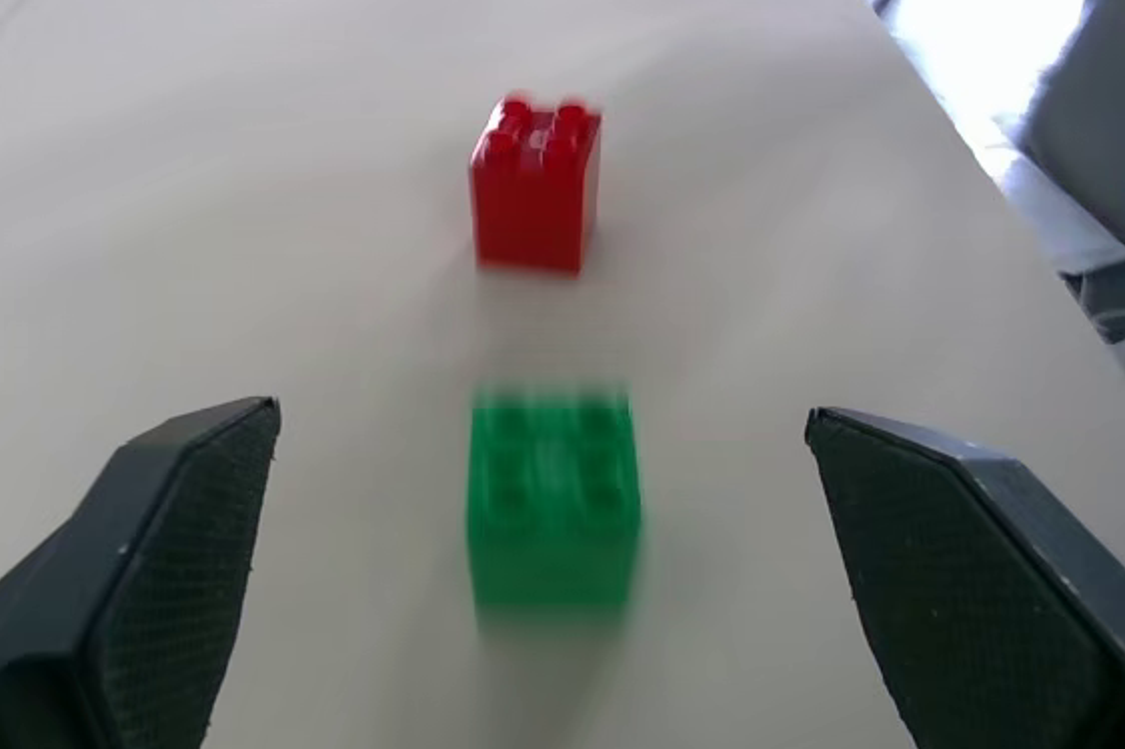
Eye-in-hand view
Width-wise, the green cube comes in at 3.2 centimetres.
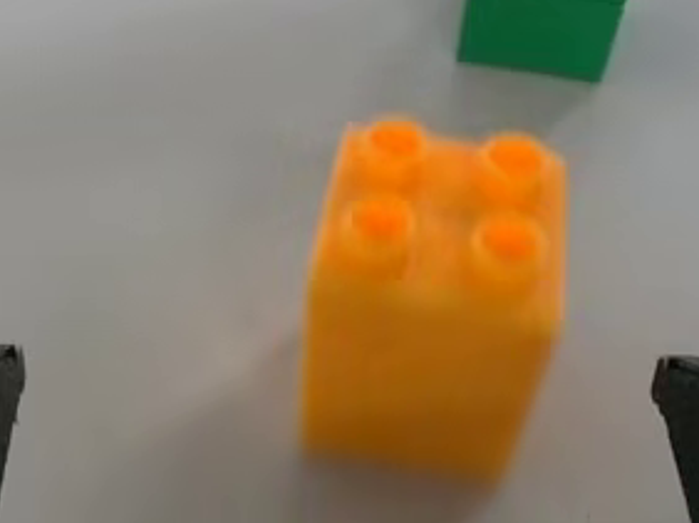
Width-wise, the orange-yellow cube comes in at 3.4 centimetres.
